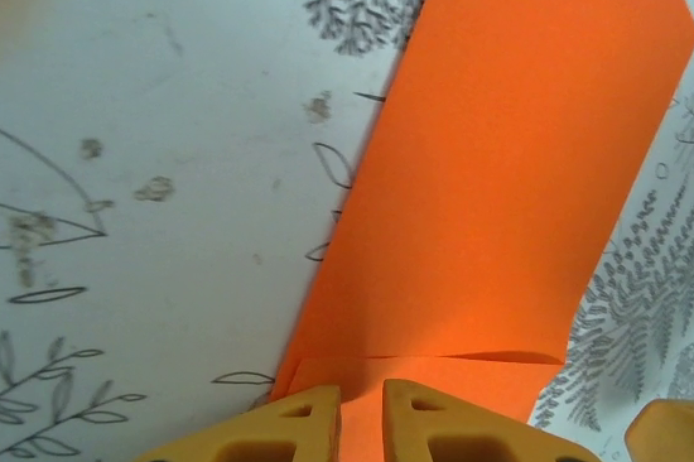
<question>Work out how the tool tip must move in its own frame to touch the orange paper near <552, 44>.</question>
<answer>The gripper should go 38 millimeters right, 61 millimeters up and 37 millimeters forward.</answer>
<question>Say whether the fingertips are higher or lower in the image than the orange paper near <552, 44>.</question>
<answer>The fingertips are lower in the image.</answer>
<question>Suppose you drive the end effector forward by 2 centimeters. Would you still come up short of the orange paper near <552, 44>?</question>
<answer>yes</answer>
